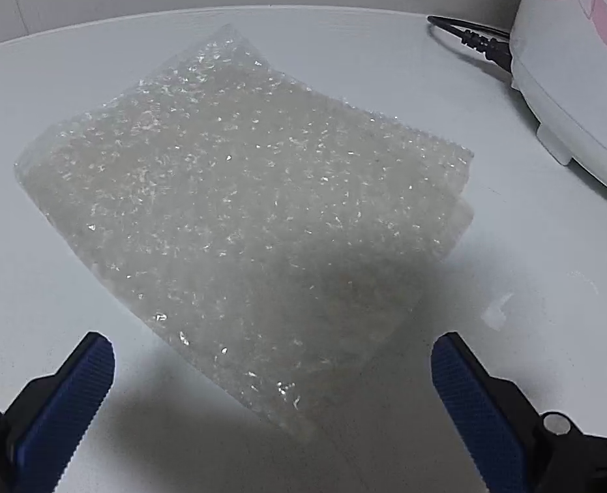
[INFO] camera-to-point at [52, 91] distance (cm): 25.3
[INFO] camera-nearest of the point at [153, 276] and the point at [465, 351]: point at [465, 351]
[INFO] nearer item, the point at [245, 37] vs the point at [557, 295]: point at [557, 295]
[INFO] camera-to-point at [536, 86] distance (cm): 21.8
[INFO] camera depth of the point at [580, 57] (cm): 17.1
